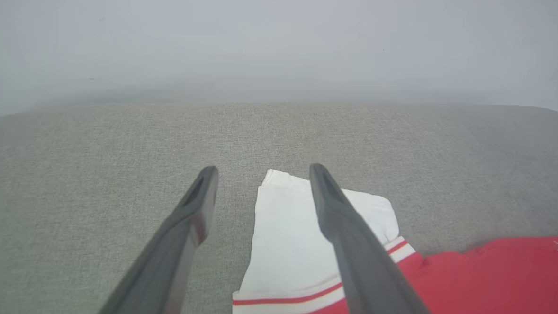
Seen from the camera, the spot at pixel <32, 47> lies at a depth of 14.0 in.
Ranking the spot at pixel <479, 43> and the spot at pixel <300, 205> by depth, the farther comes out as the spot at pixel <479, 43>.
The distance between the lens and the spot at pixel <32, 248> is 7.4 in.
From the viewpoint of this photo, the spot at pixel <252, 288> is 7.7 in away.
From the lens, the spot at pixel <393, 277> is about 2.3 in away.
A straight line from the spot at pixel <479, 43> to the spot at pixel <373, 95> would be 9.0 in long.
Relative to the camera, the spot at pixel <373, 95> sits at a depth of 21.8 in.
